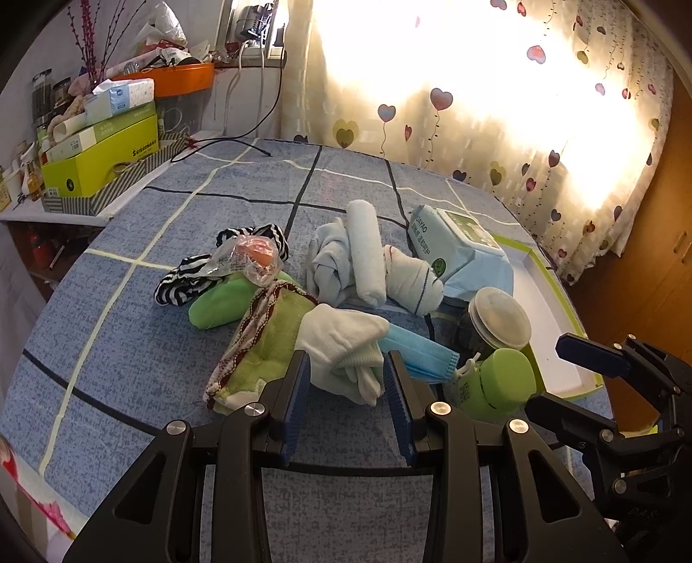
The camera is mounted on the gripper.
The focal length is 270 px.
What's the camera's distance to the point at (437, 328) in m? Answer: That's 0.258m.
What's the distance from my viewpoint to the point at (314, 210) in m? Answer: It's 0.356m away.
Find the distance between the point at (272, 477) and the camera. (in m) Answer: 0.139m, roughly.
